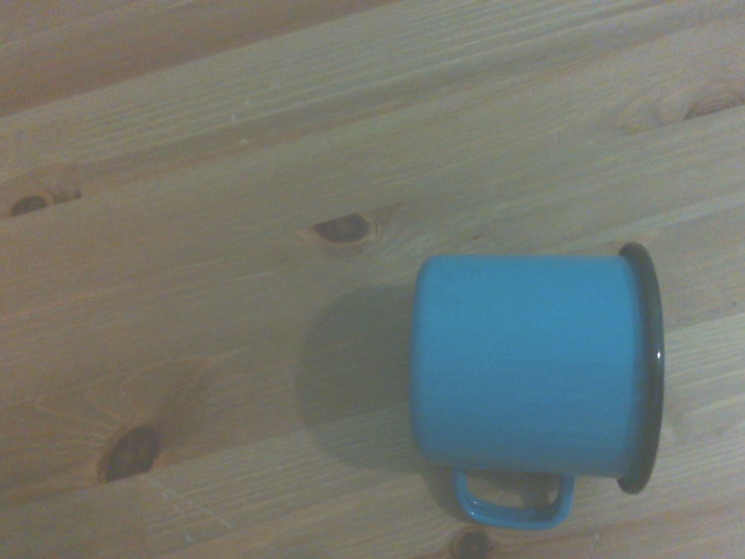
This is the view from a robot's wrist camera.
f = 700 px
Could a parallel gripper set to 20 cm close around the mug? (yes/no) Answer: yes
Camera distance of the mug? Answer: about 22.7 cm
